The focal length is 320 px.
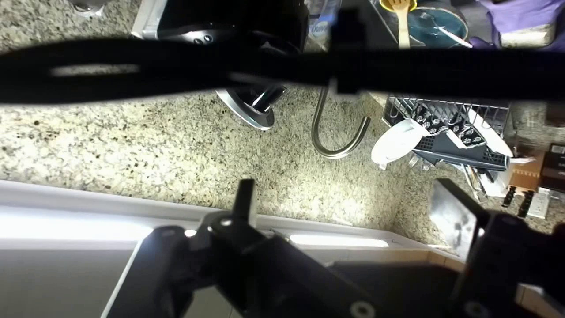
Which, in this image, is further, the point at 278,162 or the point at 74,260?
the point at 278,162

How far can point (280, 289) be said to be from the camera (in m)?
0.083

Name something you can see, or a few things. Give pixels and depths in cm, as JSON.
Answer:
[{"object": "faucet", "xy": [338, 152], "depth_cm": 95.7}]

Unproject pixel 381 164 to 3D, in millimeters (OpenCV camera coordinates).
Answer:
(419, 21, 1399)

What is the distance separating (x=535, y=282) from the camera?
115 mm

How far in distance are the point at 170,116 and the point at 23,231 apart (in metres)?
0.349

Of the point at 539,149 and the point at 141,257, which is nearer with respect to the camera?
the point at 141,257

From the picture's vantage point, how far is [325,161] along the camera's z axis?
124.4cm

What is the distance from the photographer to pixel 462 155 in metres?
1.337

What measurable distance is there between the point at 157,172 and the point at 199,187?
12.4 centimetres

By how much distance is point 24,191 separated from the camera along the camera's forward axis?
0.551 metres

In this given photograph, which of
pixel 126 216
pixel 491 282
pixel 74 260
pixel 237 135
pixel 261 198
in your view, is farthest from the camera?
pixel 261 198

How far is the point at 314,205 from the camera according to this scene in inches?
49.28

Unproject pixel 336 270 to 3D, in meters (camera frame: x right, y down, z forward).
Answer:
(0.014, 0.030, 0.087)

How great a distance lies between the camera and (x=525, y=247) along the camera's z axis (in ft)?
0.317

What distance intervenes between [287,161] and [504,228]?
960 mm

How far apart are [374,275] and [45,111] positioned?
2.133 ft

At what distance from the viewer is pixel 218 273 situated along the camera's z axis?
11.6cm
